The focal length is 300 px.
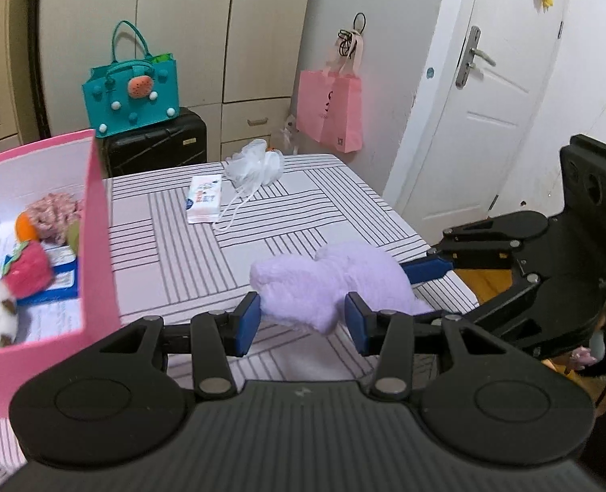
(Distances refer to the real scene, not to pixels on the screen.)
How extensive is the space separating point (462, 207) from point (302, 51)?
1.056 metres

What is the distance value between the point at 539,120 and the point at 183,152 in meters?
1.681

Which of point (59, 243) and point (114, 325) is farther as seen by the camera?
point (59, 243)

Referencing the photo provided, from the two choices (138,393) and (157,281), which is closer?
(138,393)

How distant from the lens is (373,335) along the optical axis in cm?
10.9

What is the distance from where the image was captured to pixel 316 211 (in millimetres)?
418

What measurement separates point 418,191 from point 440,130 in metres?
0.260

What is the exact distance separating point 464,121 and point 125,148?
1148 mm

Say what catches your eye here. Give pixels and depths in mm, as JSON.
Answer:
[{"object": "pink paper bag", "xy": [331, 106], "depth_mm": 969}, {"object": "white door", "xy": [493, 114], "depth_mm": 947}, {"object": "purple plush toy", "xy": [329, 286], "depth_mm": 167}, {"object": "striped table", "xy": [297, 206], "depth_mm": 416}, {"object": "teal bag", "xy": [133, 96], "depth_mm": 679}, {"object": "tissue pack", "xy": [204, 198], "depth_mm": 359}]

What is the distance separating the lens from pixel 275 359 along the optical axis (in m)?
0.249

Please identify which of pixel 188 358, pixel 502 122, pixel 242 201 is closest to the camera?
pixel 188 358

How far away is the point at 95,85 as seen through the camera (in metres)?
0.598

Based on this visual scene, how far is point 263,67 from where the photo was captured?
107.8cm

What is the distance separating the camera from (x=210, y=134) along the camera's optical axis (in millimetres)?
1159

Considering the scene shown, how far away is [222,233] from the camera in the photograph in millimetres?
351

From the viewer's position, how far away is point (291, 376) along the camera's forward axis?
23.9 cm

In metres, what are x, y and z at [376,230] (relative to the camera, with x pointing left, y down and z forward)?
(-0.102, -0.021, 0.408)

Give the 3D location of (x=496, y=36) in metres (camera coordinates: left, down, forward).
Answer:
(-0.674, -0.709, 0.677)
